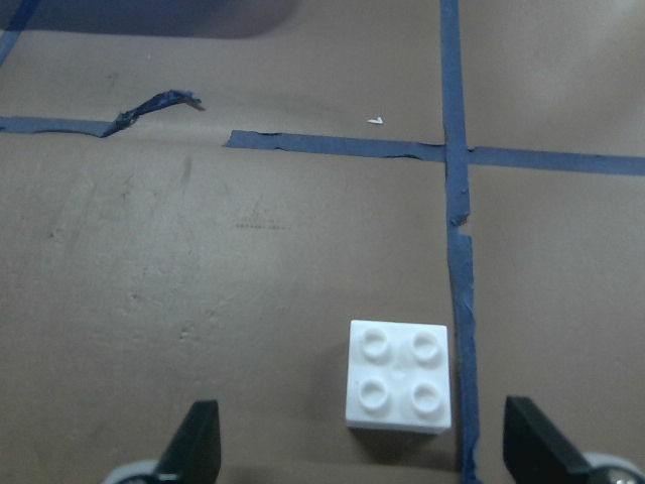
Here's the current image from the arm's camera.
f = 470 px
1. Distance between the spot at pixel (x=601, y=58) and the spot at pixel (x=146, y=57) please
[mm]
roughly 234 mm
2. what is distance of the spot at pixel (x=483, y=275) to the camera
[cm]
I'd estimate 18.4 cm.
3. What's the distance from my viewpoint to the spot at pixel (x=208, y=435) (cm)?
Roughly 13.2 cm from the viewpoint.
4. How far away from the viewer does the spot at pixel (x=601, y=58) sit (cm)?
23.7 cm.
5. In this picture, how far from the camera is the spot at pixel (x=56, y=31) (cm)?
About 25.7 cm.
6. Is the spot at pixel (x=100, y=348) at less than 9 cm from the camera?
no
